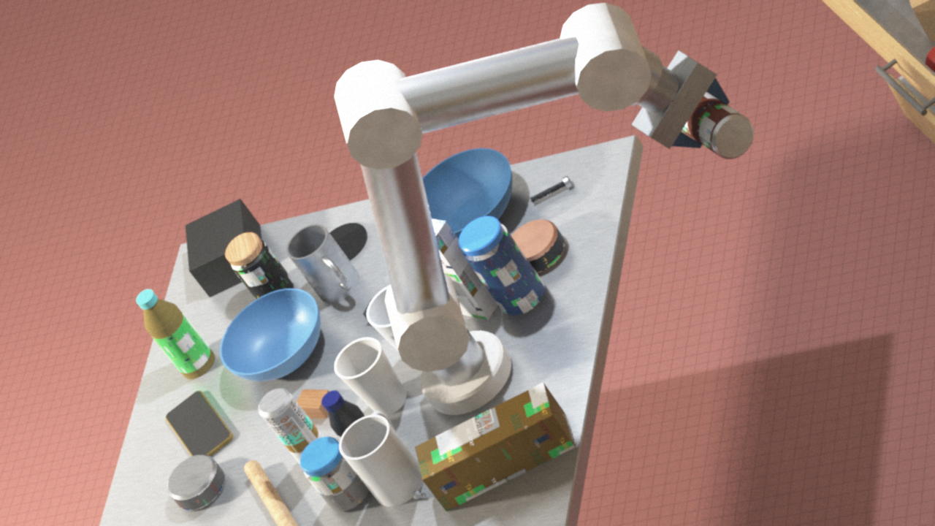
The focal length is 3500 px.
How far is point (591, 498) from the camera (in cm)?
577.8
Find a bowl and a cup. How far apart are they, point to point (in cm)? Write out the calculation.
Bowl: at (272, 335), depth ≈ 540.1 cm
Cup: at (370, 375), depth ≈ 509.3 cm
Offset in the image plane ≈ 16.9 cm
Depth offset = 540.1 - 509.3 = 30.8 cm
Distance = sqrt(offset in the image plane^2 + depth offset^2) = sqrt(16.9^2 + 30.8^2) = 35.1 cm
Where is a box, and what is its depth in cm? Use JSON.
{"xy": [215, 244], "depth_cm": 552.6}
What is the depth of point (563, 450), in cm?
492.4
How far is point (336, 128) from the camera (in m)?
6.798
